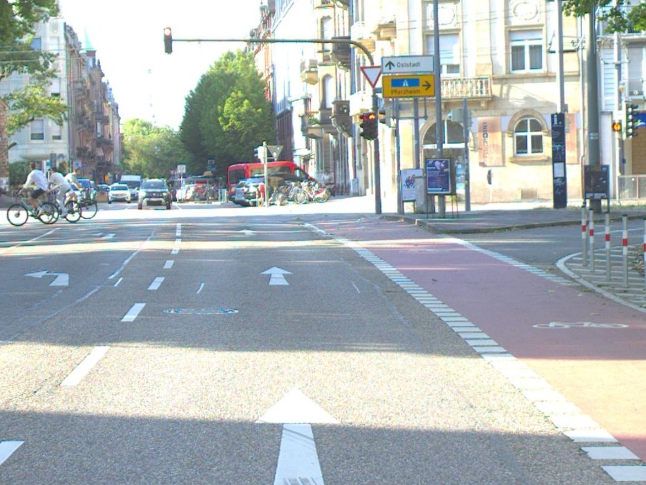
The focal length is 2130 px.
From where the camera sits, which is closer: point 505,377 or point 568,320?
point 505,377

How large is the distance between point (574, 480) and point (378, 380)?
4.83 m

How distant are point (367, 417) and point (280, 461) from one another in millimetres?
1997

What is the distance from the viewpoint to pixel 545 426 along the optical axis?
12383mm

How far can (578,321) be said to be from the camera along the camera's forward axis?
67.2 ft

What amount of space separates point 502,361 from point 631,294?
29.2 ft

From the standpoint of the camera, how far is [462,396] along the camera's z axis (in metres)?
14.0

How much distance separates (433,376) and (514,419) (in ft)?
8.13

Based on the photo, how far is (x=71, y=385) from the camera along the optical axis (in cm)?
1456

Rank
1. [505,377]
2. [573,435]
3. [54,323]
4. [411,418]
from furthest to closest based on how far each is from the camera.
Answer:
1. [54,323]
2. [505,377]
3. [411,418]
4. [573,435]

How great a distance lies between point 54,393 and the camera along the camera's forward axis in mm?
14103

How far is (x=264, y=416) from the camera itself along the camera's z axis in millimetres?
12958

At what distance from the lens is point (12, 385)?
14.5 m

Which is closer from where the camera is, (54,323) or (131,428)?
(131,428)

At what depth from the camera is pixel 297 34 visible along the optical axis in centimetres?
6680

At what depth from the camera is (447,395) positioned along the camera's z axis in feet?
45.8

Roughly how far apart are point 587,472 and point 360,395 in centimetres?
362

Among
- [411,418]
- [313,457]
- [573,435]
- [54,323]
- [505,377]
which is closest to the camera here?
[313,457]

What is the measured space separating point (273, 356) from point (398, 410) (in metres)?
3.61

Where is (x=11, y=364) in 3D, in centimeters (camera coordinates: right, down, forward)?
(-234, 91, 1600)

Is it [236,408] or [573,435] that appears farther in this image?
[236,408]

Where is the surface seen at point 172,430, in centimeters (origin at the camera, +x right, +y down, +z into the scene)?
(-87, 108, 1230)

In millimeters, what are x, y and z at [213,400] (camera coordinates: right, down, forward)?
(-704, 1013, 13719)
